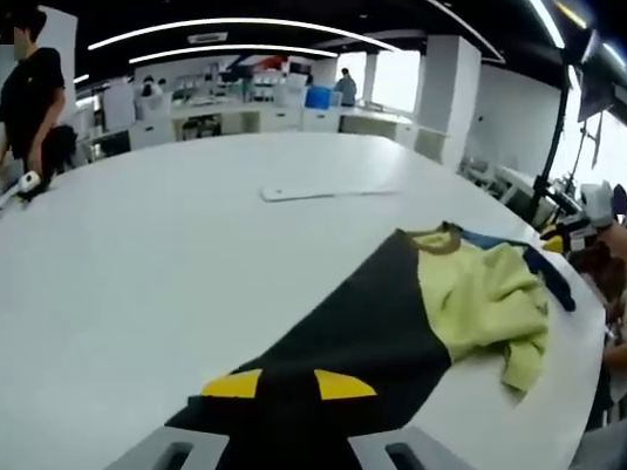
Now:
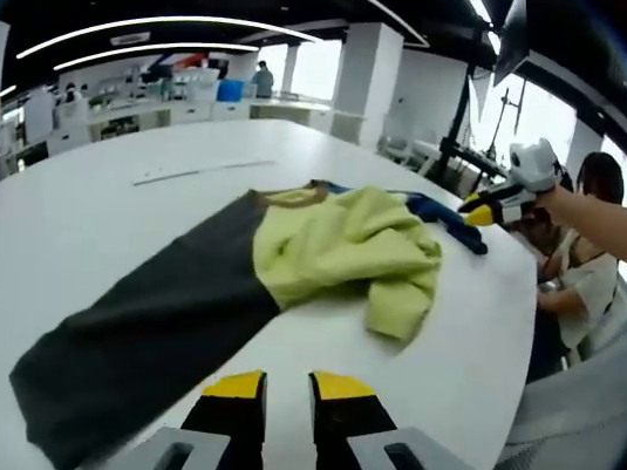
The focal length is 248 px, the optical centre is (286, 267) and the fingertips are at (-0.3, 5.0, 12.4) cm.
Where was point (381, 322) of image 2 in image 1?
[515, 378]
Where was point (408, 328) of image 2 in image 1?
[530, 383]
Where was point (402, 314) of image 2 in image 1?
[528, 372]
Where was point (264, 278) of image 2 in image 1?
[440, 335]
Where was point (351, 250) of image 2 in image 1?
[499, 312]
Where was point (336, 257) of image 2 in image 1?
[494, 320]
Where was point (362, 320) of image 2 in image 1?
[499, 374]
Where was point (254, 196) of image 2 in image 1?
[404, 237]
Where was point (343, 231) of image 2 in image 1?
[487, 289]
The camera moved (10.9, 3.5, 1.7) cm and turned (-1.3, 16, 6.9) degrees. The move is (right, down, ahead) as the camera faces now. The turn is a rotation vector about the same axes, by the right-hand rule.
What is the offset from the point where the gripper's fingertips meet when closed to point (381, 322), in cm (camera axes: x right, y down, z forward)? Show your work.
Match in image 1: (515, 378)
Lens distortion: too large to triangulate
Depth ≈ 18.2 cm
Right of the camera ≈ 7.5 cm
Down from the camera ≈ 4.3 cm
From the fingertips = (right, down, depth) − fingertips = (7.5, 4.3, 18.2) − (-0.3, 5.0, 12.4) = (7.8, -0.7, 5.8) cm
Between the fingers? no
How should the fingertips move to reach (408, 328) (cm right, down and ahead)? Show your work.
Match in image 1: (530, 383)
Lens distortion: too large to triangulate
Depth ≈ 17.5 cm
Right of the camera ≈ 9.7 cm
Down from the camera ≈ 4.9 cm
From the fingertips = (right, down, depth) − fingertips = (9.7, 4.9, 17.5) − (-0.3, 5.0, 12.4) = (10.0, -0.1, 5.1) cm
Between the fingers? no
